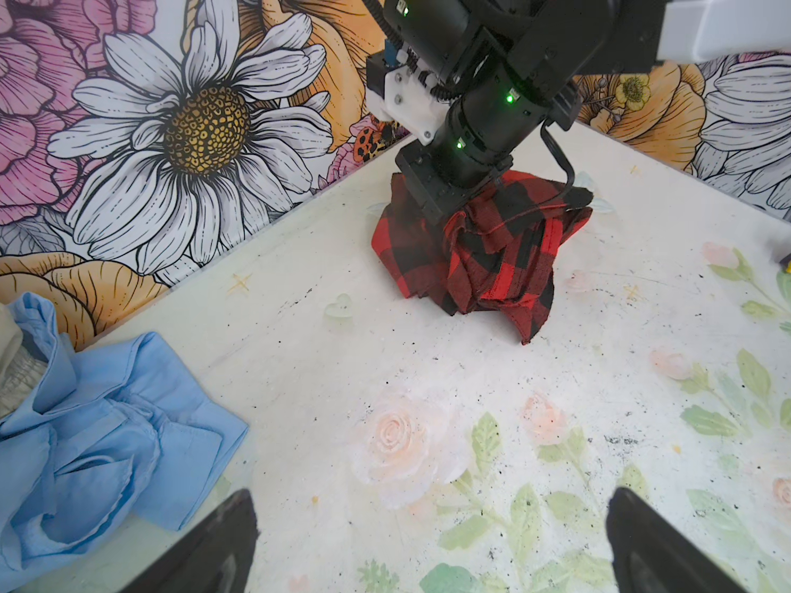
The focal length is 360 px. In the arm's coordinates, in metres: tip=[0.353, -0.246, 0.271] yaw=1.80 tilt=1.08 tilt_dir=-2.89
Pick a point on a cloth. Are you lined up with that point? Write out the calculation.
Cloth: at (466, 265)
Spot straight below the gripper: (439, 557)
Gap right in the picture: about 0.032 m
Gap up in the picture: about 0.237 m
Picture right, in the arm's axes = (cos(yaw), sin(yaw)) = (cos(1.80), sin(1.80)) = (-0.227, 0.974)
Picture up, in the arm's axes = (-sin(yaw), cos(yaw)) = (-0.974, -0.227)
Move = gap right * picture right + gap up * picture up = 0.032 * (-0.227, 0.974) + 0.237 * (-0.974, -0.227) = (-0.238, -0.023) m
Target = tip + move = (0.353, -0.246) + (-0.238, -0.023) = (0.115, -0.269) m
Distance to move = sqrt((-0.238)^2 + (-0.023)^2) = 0.239 m
Lined up (within 0.02 m)? 0.239 >= 0.02, so no
